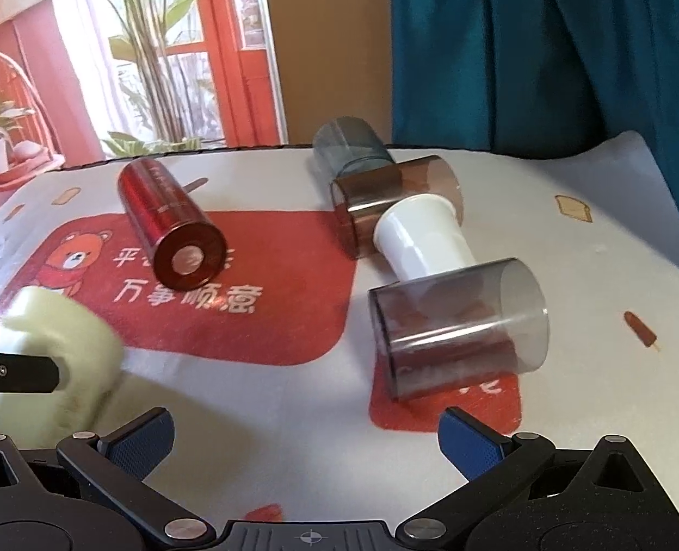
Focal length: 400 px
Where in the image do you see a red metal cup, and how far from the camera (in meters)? (171, 226), 0.275 m
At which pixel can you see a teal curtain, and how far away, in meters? (571, 38), 0.302 m
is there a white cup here yep
